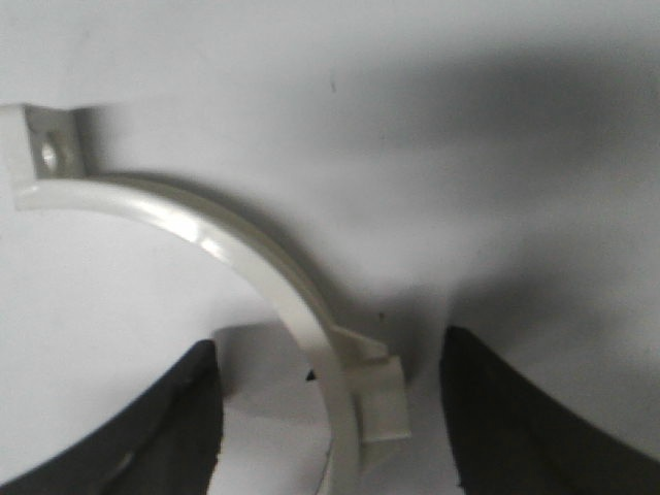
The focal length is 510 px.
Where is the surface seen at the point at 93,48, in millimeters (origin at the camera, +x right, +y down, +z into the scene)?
(-52, -42, 114)

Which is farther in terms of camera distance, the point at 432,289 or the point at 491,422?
the point at 432,289

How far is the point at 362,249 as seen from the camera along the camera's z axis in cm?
12.1

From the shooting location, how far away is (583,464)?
6.4 cm

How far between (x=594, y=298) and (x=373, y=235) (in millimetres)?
56

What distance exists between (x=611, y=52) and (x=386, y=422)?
0.317 ft

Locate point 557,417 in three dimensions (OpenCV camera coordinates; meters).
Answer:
(0.034, 0.027, 0.076)

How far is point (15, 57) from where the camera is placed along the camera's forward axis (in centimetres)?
11.5

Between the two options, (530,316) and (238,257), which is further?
(530,316)

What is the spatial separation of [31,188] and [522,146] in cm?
10.5

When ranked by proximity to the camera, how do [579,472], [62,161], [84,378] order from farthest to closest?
1. [84,378]
2. [62,161]
3. [579,472]

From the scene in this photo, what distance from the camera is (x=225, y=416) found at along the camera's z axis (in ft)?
0.266

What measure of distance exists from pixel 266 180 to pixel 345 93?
27 mm

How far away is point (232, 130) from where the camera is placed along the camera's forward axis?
0.382 ft

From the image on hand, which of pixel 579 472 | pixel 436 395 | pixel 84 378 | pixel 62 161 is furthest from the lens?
pixel 84 378

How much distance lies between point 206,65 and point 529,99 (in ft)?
0.242

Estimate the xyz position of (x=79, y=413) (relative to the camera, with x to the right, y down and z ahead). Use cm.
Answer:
(-6.2, 4.4, 12.8)

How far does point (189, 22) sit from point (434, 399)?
94mm

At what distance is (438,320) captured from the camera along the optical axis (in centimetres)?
12.4

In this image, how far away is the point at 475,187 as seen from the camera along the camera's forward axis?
12.0 centimetres

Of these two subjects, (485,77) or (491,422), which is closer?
(491,422)

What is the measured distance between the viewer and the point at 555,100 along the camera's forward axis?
4.62 inches

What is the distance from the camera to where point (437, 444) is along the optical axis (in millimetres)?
73
